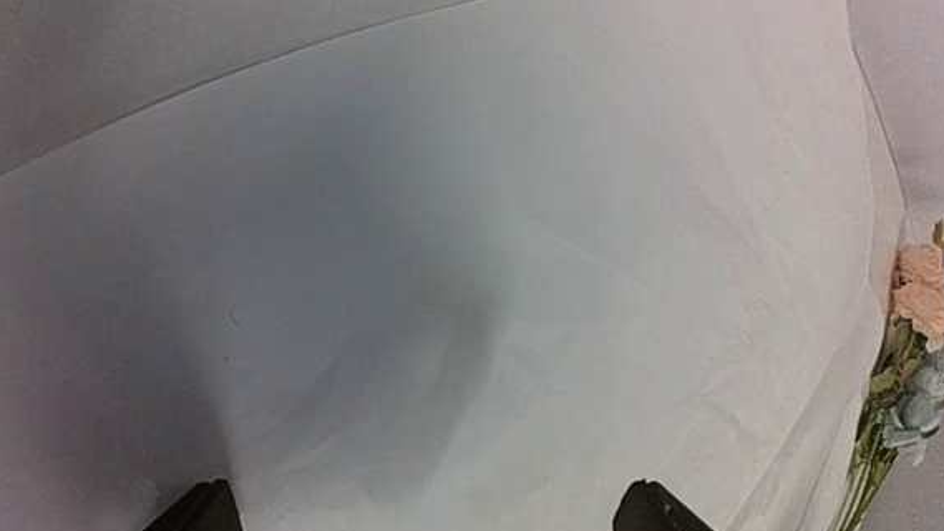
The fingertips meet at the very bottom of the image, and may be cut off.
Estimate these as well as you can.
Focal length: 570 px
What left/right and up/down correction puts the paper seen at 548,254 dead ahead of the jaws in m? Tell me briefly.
Slide 0.028 m to the right and 0.021 m up.
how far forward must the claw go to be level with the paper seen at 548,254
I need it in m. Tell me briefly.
Something like 0.059 m.
